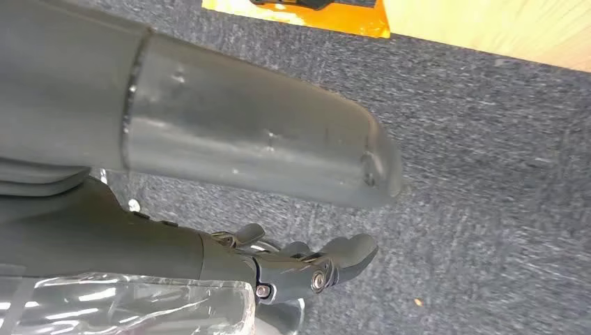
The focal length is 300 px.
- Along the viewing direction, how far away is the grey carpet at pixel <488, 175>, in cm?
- around 61.1 cm
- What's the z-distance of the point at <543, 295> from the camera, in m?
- around 0.597 m
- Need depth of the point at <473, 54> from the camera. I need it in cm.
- around 59.6 cm
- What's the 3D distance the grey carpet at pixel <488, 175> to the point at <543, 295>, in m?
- around 0.263 m
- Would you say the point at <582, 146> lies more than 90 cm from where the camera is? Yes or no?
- no
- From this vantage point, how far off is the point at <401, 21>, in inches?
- around 23.3 in
